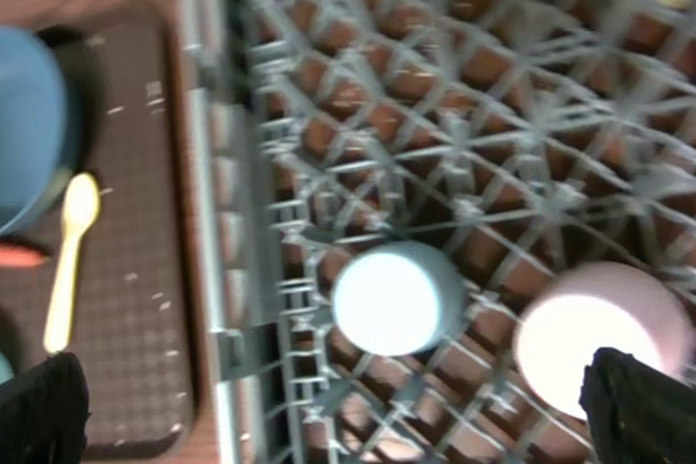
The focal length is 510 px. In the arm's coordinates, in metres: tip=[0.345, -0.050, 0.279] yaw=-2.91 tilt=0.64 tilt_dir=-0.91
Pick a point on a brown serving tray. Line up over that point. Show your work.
Brown serving tray: pixel (131, 327)
Spot straight below the gripper: (427, 325)
Offset right in the image ≈ -0.266 m
Offset up in the image ≈ -0.018 m
Image right, in the arm's axes = (cos(yaw), sin(yaw)) = (cos(-2.91), sin(-2.91)) = (-0.973, -0.230)
Image up, in the arm's axes = (-sin(yaw), cos(yaw)) = (0.230, -0.973)
Move = offset right · image right + offset up · image up = -0.266 · (-0.973, -0.230) + (-0.018) · (0.230, -0.973) = (0.255, 0.079) m
Target = tip + move = (0.345, -0.050) + (0.255, 0.079) = (0.600, 0.029) m
Length of the move = √(0.255² + 0.079²) = 0.267 m
Lined up before the move (within 0.02 m)? 0.267 ≥ 0.02, so no
